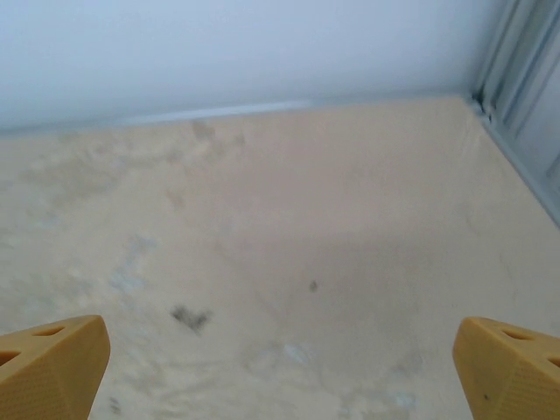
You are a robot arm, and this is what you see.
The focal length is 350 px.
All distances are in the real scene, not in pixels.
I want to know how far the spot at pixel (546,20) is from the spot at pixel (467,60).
118 mm

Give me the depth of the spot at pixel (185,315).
269 mm

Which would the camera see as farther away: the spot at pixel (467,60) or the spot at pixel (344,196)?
the spot at pixel (467,60)

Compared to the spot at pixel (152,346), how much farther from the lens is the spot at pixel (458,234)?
45 mm

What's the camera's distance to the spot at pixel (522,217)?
306 mm

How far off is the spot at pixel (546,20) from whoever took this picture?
366 mm

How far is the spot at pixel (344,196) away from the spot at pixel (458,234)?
106 mm

